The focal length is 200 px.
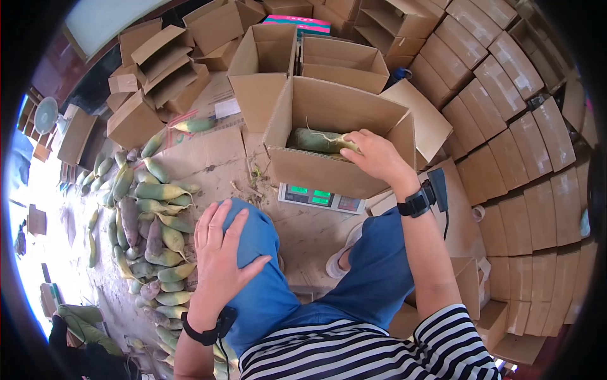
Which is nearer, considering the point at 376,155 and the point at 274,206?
the point at 376,155

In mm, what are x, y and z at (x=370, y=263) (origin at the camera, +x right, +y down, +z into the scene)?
(131, 144, 365)

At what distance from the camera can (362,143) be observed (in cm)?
32.5

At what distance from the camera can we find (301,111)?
0.575 meters

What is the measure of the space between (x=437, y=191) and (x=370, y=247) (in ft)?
0.600

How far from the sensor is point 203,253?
0.236m

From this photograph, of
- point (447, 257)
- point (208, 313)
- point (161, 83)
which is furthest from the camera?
point (161, 83)

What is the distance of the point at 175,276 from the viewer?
565 millimetres

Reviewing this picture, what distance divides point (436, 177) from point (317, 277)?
1.930ft

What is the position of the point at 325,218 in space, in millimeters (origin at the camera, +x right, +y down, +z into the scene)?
(75, 100, 751)

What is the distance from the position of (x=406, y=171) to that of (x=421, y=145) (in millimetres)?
466

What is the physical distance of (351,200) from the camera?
2.392 ft

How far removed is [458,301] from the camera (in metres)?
0.212

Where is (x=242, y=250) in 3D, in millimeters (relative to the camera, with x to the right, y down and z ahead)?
(-89, 82, 256)

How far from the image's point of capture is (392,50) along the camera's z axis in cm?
60.4

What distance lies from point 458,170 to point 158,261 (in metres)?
1.515

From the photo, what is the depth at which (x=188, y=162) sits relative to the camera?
0.718 m

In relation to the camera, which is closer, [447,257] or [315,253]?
[447,257]

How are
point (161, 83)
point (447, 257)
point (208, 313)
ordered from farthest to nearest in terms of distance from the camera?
point (161, 83) → point (447, 257) → point (208, 313)

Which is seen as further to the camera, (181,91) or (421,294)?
(181,91)

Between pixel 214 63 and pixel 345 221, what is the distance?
1036mm

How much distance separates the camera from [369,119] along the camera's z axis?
53.8cm

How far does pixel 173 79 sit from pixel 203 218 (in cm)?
83.8
